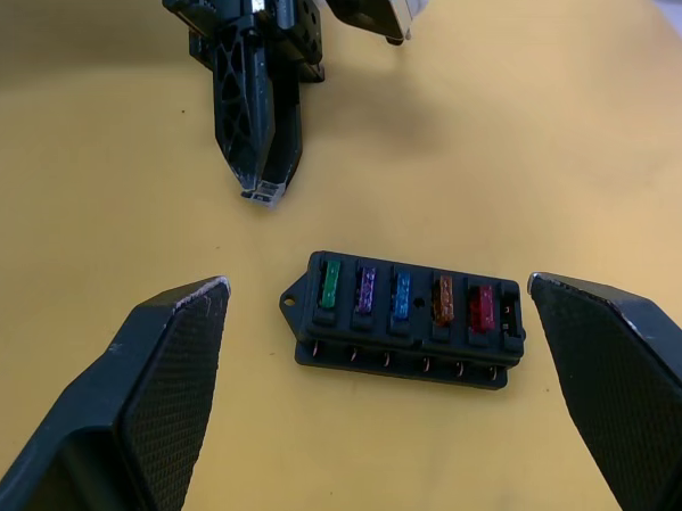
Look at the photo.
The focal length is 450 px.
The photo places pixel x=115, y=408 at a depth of 5.7 cm.
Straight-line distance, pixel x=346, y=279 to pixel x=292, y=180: 6.7 cm.
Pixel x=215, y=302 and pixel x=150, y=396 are 3.5 cm apart.
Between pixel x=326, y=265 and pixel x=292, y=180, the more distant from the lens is pixel x=292, y=180.
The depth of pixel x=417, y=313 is 17.2 cm.
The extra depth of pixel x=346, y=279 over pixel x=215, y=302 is 7.7 cm.
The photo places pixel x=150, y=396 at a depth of 6.3 cm.
